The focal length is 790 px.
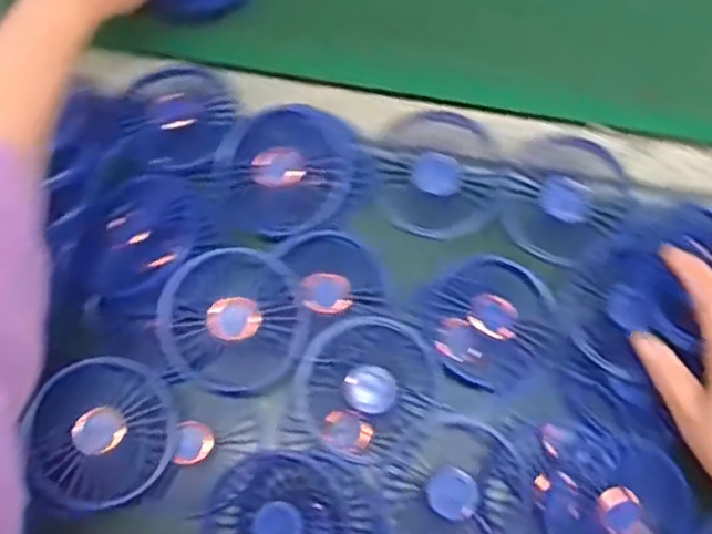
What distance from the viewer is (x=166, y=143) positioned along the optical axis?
0.535m

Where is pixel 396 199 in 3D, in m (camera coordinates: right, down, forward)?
(0.028, -0.046, 0.538)

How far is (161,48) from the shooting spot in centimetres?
58.6

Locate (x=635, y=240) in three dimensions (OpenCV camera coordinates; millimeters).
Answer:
(184, -17, 519)

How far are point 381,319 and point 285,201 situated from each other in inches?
3.97

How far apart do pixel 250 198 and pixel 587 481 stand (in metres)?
0.276

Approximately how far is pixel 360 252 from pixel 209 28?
228 millimetres

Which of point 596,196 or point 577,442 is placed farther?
point 596,196

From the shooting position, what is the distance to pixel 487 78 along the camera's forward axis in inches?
28.66

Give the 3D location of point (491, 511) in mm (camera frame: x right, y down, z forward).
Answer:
(83, 150, 487)

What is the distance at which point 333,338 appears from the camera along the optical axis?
49.8cm

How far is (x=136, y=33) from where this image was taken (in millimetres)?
567

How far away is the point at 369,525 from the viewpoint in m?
0.482

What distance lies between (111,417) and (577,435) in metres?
0.285

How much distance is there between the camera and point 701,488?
0.462 metres

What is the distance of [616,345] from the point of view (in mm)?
499

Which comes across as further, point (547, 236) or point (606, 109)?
point (606, 109)

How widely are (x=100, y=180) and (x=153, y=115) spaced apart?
0.061 meters

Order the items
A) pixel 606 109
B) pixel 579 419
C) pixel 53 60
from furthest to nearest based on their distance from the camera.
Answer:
pixel 606 109, pixel 579 419, pixel 53 60

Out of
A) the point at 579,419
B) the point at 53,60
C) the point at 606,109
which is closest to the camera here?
the point at 53,60

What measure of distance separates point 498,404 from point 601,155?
19.1cm

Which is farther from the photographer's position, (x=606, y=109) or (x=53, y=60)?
(x=606, y=109)

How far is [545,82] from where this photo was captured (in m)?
0.728
